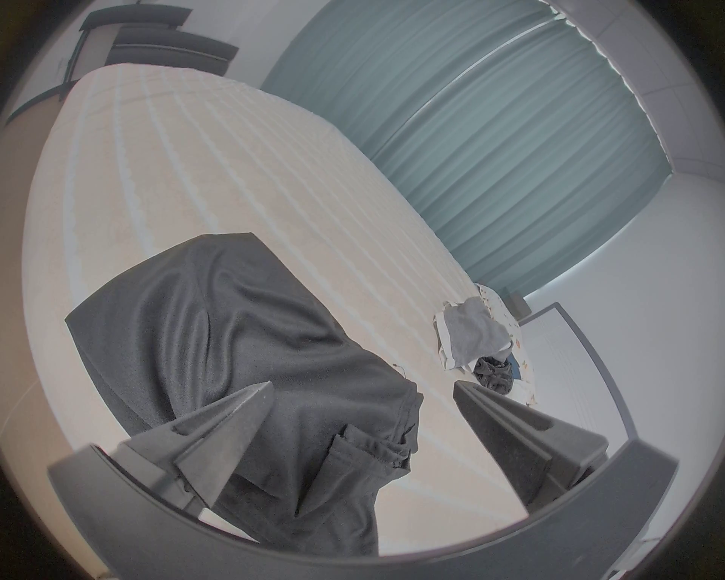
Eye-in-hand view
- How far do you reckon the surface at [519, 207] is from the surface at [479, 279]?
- The distance is about 65.9 cm.
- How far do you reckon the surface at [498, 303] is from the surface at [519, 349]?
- The distance is about 36.3 cm.
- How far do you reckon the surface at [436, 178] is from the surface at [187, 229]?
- The distance is about 157.7 cm.
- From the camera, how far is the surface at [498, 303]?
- About 100.7 cm from the camera.
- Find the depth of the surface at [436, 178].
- It's 130.7 cm away.
